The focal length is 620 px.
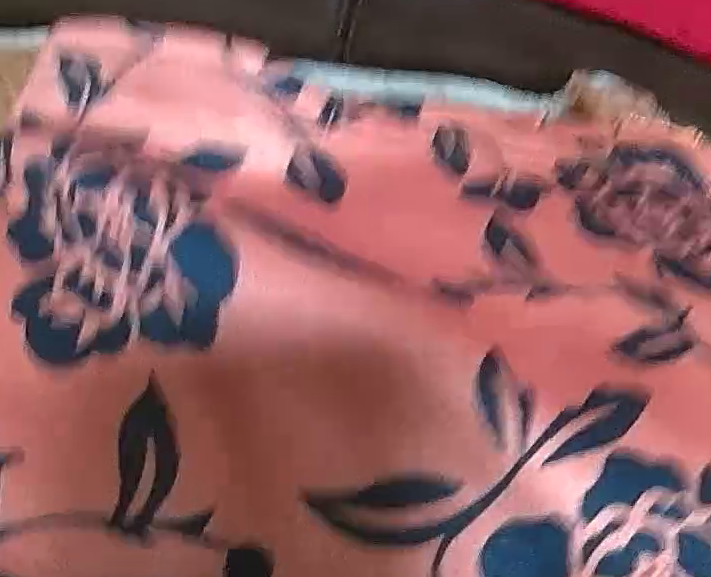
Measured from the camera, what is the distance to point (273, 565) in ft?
0.346

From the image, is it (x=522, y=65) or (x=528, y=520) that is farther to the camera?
(x=522, y=65)

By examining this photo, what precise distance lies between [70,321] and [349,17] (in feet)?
0.848

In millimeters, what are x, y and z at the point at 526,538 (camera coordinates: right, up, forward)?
(34, -49, 111)

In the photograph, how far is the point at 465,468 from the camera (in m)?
0.119

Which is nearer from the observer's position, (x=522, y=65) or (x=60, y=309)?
(x=60, y=309)

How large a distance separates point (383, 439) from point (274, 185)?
0.084 meters

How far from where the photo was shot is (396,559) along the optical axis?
0.107 m

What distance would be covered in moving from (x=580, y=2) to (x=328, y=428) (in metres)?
0.302

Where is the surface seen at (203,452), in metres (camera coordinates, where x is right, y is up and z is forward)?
(-0.031, -0.032, 0.119)

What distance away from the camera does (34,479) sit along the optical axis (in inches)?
4.27

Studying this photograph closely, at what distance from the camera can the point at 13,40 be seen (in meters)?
0.269

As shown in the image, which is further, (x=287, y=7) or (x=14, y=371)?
(x=287, y=7)

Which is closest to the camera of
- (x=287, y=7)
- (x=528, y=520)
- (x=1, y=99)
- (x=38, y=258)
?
(x=528, y=520)

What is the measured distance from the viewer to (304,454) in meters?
0.120

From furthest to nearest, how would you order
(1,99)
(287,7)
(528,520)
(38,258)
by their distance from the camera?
1. (287,7)
2. (1,99)
3. (38,258)
4. (528,520)

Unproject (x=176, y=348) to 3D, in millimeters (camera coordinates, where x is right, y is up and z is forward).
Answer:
(-40, -12, 132)

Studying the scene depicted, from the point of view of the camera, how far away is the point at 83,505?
4.21 inches

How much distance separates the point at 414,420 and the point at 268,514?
3.6 cm

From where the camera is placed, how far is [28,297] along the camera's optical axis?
13.6cm

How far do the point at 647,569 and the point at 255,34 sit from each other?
321 millimetres

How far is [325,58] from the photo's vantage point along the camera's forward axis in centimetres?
33.5

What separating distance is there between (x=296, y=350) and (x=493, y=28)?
0.892ft
